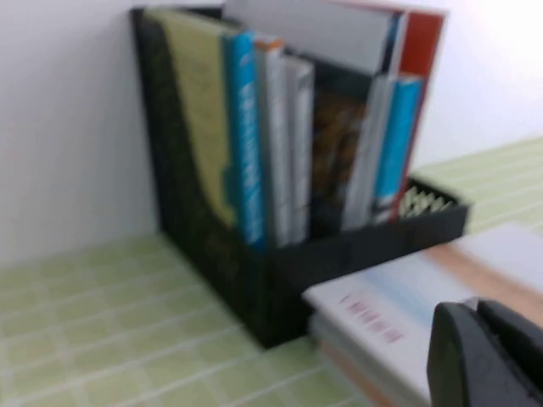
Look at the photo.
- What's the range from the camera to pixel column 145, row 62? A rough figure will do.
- about 53 centimeters
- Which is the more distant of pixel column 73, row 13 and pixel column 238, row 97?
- pixel column 73, row 13
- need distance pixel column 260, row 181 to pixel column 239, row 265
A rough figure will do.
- about 8 centimeters
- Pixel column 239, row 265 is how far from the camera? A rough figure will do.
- about 46 centimeters
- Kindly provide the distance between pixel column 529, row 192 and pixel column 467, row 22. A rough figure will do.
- about 28 centimeters
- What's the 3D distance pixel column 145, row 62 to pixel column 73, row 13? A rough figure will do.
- about 8 centimeters
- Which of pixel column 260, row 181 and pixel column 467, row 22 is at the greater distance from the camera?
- pixel column 467, row 22
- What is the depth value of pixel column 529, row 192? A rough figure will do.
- about 80 centimeters
